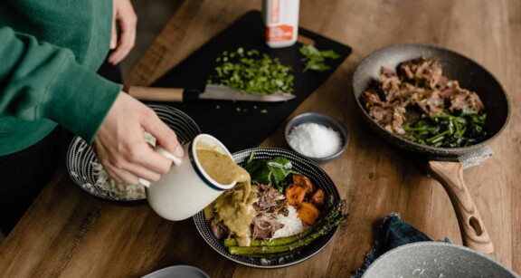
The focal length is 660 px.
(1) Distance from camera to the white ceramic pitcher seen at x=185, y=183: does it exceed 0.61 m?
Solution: yes
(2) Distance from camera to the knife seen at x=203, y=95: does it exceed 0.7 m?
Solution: yes
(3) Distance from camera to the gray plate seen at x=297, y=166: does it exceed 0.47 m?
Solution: yes
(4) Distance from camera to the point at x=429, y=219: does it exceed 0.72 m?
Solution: yes
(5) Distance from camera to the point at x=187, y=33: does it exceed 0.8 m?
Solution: yes
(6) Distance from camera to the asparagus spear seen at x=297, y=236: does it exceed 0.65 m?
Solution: yes
